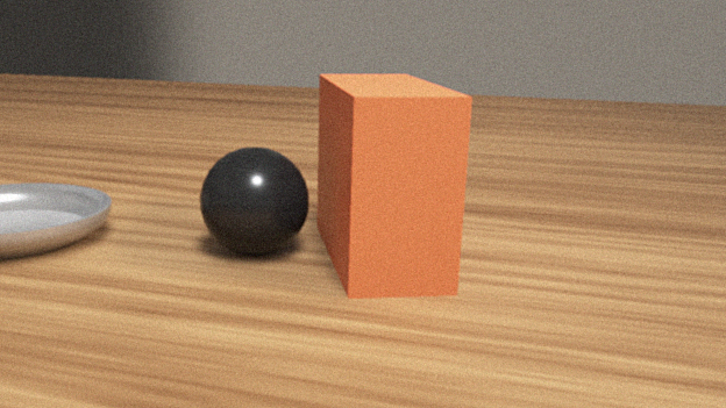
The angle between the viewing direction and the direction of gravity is 75°.
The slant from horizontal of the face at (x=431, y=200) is 90°.
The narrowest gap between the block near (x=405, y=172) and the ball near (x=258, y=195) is 0.7 cm.
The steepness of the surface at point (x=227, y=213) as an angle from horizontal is 89°.
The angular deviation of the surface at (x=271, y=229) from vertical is 16°.
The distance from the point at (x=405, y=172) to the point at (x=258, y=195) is 5.3 cm.
